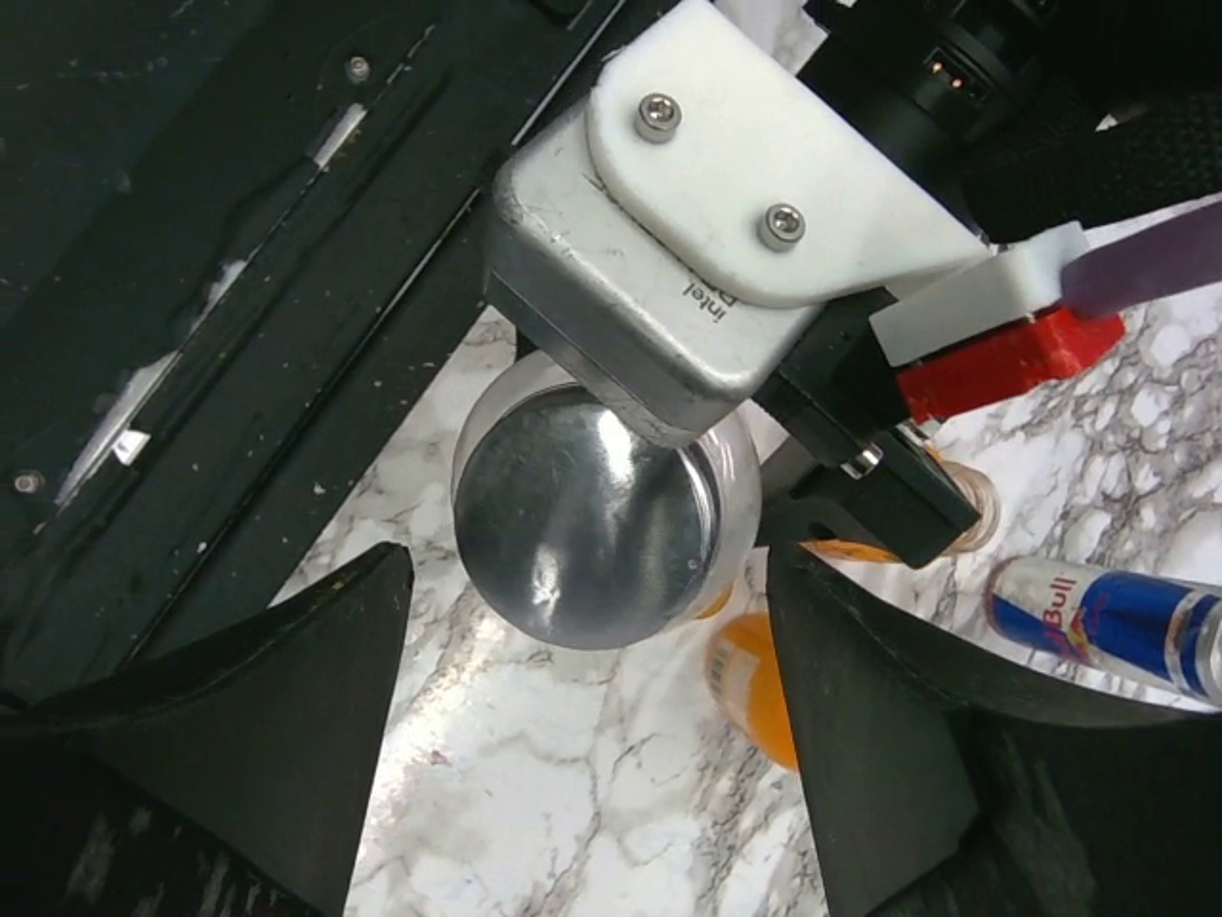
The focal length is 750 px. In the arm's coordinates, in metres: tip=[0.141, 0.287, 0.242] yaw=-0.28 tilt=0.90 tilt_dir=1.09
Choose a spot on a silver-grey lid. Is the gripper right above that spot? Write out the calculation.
Silver-grey lid: pixel (583, 526)
Going straight down, the gripper lands at: (585, 561)
Offset right in the image ≈ -0.001 m
Offset up in the image ≈ 0.007 m
Image right, in the arm's axes = (cos(yaw), sin(yaw)) = (cos(-0.28), sin(-0.28)) = (0.961, -0.276)
Image up, in the arm's axes = (-sin(yaw), cos(yaw)) = (0.276, 0.961)
Move = offset right × image right + offset up × image up = -0.001 × (0.961, -0.276) + 0.007 × (0.276, 0.961) = (0.001, 0.007) m
New position = tip + move = (0.141, 0.287) + (0.001, 0.007) = (0.142, 0.294) m
Distance to move = √(0.001² + 0.007²) = 0.007 m
Lined up (within 0.02 m)? 0.007 < 0.02, so yes
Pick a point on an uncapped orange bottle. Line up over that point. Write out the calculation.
Uncapped orange bottle: pixel (749, 690)
Going straight down, the gripper lands at: (585, 561)
Offset right in the image ≈ 0.111 m
Offset up in the image ≈ -0.083 m
Image right, in the arm's axes = (cos(yaw), sin(yaw)) = (cos(-0.28), sin(-0.28)) = (0.961, -0.276)
Image up, in the arm's axes = (-sin(yaw), cos(yaw)) = (0.276, 0.961)
Move = offset right × image right + offset up × image up = 0.111 × (0.961, -0.276) + (-0.083) × (0.276, 0.961) = (0.084, -0.110) m
New position = tip + move = (0.141, 0.287) + (0.084, -0.110) = (0.225, 0.177) m
Distance to move = √(0.084² + (-0.110)²) = 0.138 m
Lined up before the move (within 0.02 m)? 0.138 ≥ 0.02, so no
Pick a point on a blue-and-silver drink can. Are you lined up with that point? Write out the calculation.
Blue-and-silver drink can: pixel (1108, 619)
Going straight down, the gripper lands at: (585, 561)
Offset right in the image ≈ 0.285 m
Offset up in the image ≈ -0.057 m
Image right, in the arm's axes = (cos(yaw), sin(yaw)) = (cos(-0.28), sin(-0.28)) = (0.961, -0.276)
Image up, in the arm's axes = (-sin(yaw), cos(yaw)) = (0.276, 0.961)
Move = offset right × image right + offset up × image up = 0.285 × (0.961, -0.276) + (-0.057) × (0.276, 0.961) = (0.258, -0.133) m
New position = tip + move = (0.141, 0.287) + (0.258, -0.133) = (0.399, 0.154) m
Distance to move = √(0.258² + (-0.133)²) = 0.290 m
Lined up (within 0.02 m)? 0.290 ≥ 0.02, so no
